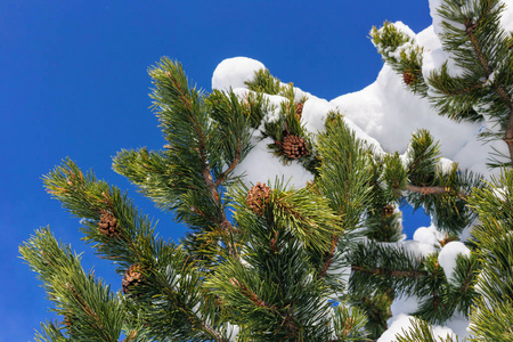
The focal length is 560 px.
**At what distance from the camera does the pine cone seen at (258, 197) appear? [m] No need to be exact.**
Somewhere near 0.86 meters.

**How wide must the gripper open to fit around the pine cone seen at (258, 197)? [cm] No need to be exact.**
I'd say 5 centimeters.

